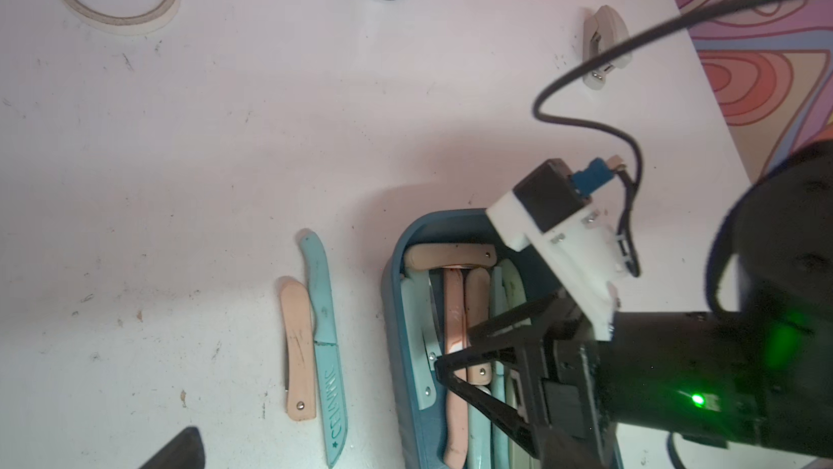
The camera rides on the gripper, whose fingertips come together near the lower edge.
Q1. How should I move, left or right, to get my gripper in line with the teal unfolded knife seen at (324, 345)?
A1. Left, that's it.

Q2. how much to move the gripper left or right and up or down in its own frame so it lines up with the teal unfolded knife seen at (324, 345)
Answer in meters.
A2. It's 0.033 m left and 0.089 m down.

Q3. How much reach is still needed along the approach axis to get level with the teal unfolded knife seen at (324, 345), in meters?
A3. That'd be 0.143 m.

